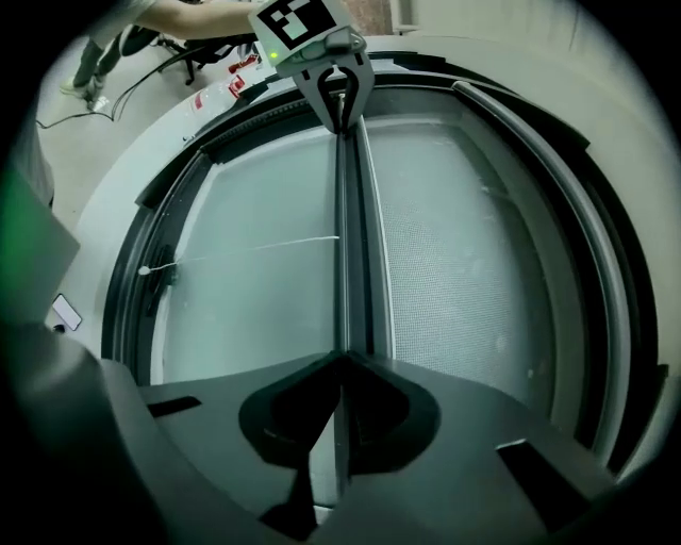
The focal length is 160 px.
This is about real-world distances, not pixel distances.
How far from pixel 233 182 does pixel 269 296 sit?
35.9 centimetres

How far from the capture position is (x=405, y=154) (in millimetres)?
252

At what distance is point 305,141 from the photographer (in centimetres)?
33.1

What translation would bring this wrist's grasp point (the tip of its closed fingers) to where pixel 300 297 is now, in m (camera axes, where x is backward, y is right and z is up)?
(-0.089, -0.048, 0.024)

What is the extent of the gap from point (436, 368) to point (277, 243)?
0.870ft

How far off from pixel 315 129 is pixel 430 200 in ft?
1.165

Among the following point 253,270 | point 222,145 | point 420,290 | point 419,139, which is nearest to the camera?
point 420,290

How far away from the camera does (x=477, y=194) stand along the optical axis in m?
0.198

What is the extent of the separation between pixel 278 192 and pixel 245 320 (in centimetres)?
23.8

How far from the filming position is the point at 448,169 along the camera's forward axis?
0.734 feet

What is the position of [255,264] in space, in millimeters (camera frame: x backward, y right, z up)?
(-228, -136, 15)

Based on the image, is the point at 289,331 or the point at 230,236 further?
the point at 230,236

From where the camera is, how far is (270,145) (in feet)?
1.157

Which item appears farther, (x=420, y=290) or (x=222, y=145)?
(x=222, y=145)

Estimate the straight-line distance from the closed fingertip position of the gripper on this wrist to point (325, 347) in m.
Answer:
0.072

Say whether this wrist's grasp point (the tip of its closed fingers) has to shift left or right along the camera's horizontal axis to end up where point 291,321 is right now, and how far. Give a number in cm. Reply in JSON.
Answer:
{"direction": "left", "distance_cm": 5.8}

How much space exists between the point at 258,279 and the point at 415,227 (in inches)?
9.16

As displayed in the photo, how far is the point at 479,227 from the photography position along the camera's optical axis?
0.593 feet

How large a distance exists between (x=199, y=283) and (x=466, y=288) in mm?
426

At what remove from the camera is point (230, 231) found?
10.61 inches

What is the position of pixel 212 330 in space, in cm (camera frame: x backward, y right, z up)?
(-20.4, -20.9, -8.9)

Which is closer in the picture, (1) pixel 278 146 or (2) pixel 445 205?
(2) pixel 445 205

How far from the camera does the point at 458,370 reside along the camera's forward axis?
0.134m

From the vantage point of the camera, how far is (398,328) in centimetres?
16.3

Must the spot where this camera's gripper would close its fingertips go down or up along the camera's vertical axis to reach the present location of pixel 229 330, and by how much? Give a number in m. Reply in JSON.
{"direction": "down", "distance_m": 0.030}

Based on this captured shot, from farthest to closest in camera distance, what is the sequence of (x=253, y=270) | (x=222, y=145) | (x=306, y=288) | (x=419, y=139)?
1. (x=222, y=145)
2. (x=419, y=139)
3. (x=253, y=270)
4. (x=306, y=288)

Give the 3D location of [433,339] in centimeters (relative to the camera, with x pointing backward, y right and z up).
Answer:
(-15.2, 9.6, -7.0)
